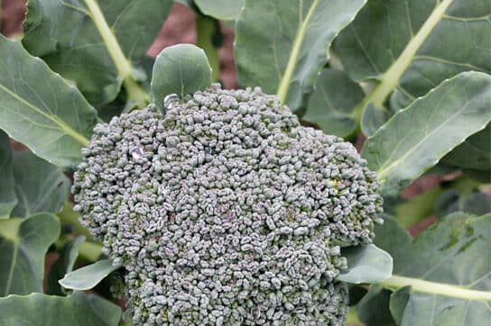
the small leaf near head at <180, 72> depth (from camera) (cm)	40.3
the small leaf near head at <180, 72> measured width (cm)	2.9
